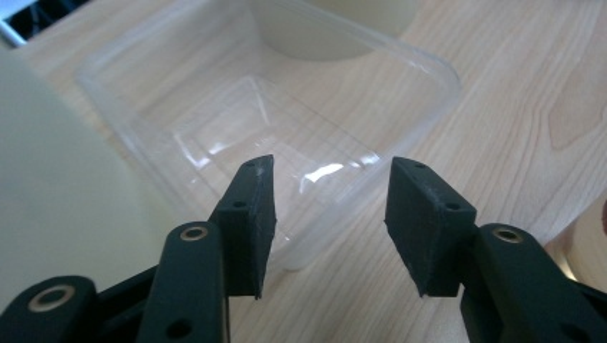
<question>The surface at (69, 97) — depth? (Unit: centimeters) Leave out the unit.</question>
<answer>26.8</answer>
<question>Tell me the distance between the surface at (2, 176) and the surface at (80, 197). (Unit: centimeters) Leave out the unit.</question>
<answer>7.8</answer>
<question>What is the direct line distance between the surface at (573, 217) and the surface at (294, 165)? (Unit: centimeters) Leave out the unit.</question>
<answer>14.0</answer>
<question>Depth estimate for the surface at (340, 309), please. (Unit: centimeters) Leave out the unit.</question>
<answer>14.0</answer>
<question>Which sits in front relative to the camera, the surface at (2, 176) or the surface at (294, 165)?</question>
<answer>surface at (294, 165)</answer>
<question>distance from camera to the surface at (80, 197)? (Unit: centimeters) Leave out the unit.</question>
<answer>20.5</answer>
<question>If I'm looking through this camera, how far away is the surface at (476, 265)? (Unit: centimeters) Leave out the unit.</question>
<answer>7.1</answer>
